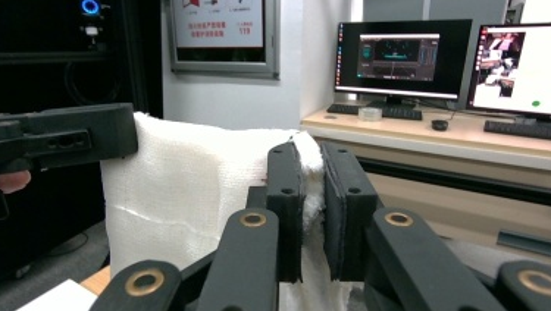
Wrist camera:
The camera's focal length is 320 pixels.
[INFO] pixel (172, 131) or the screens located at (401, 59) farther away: The screens located at (401, 59).
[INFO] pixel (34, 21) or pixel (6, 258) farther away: Pixel (6, 258).
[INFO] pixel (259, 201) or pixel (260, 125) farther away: Pixel (260, 125).
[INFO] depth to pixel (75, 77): 1.4 m.
